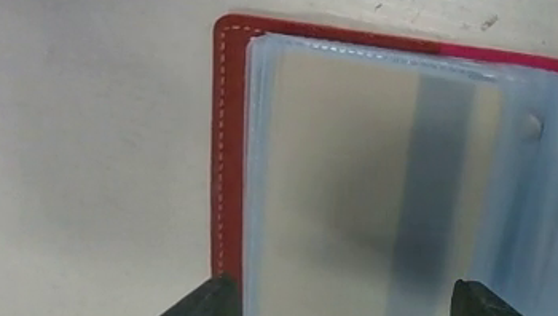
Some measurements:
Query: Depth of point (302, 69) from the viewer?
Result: It's about 0.178 m away.
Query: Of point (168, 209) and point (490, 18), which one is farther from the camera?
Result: Point (168, 209) is the more distant one.
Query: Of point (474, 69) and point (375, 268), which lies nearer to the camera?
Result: Point (474, 69) sits closer.
